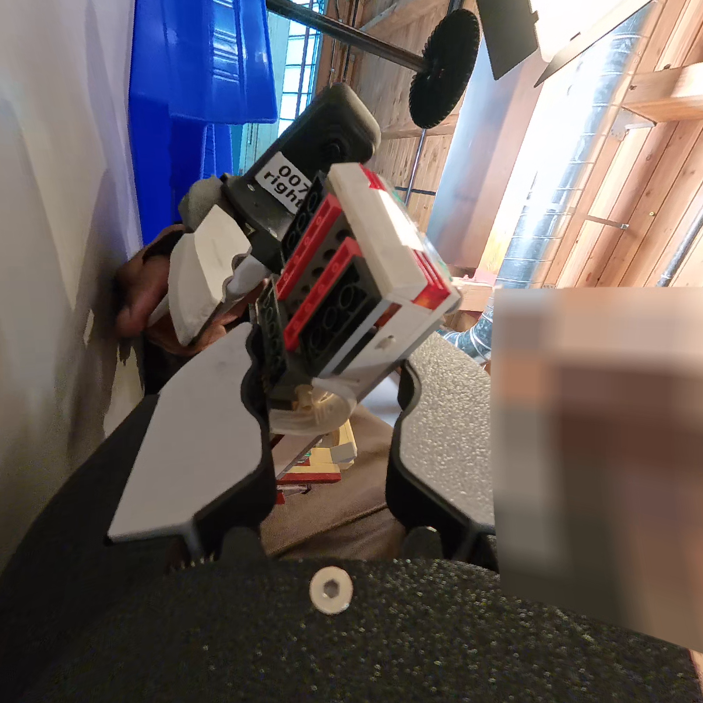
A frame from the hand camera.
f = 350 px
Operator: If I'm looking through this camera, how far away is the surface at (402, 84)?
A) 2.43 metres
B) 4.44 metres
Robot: B
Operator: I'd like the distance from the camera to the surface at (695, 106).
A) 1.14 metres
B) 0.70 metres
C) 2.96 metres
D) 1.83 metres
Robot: D
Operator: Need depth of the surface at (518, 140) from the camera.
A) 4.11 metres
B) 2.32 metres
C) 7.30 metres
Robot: B
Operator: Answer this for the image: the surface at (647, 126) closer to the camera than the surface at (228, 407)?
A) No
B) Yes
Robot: A
